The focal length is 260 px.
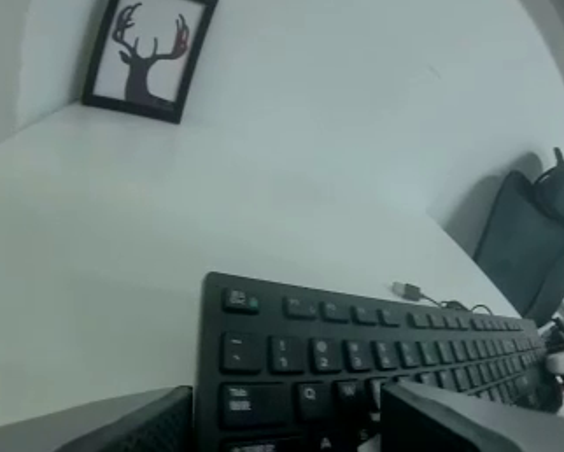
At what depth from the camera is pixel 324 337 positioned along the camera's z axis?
110 mm

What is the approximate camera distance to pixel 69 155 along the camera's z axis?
219 mm

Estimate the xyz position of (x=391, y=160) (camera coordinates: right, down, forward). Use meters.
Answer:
(0.242, -0.150, 0.562)

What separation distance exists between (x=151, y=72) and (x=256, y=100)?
175mm

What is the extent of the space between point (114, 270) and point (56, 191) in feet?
0.311

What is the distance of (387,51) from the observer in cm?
42.8

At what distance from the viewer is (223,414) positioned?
0.273 feet

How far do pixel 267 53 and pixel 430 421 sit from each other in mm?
487

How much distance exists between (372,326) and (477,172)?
0.738 m

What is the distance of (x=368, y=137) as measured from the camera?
0.521 metres

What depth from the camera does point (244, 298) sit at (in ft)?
0.359

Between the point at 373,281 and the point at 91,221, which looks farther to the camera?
the point at 373,281

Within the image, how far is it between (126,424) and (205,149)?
0.350 metres

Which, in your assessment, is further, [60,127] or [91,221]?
[60,127]

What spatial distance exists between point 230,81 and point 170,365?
427 mm

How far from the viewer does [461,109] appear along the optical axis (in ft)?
1.695

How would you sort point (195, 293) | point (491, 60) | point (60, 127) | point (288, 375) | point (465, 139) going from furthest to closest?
point (465, 139) → point (491, 60) → point (60, 127) → point (195, 293) → point (288, 375)

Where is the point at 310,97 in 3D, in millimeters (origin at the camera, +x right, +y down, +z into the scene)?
(51, -232, 456)

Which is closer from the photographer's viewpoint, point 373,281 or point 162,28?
point 373,281

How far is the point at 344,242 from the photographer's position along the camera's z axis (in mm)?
324

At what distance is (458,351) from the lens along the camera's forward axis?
13.1 centimetres

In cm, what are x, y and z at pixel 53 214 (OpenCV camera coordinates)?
(-16.7, -1.2, 16.0)

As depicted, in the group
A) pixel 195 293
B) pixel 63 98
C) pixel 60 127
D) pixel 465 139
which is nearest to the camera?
pixel 195 293
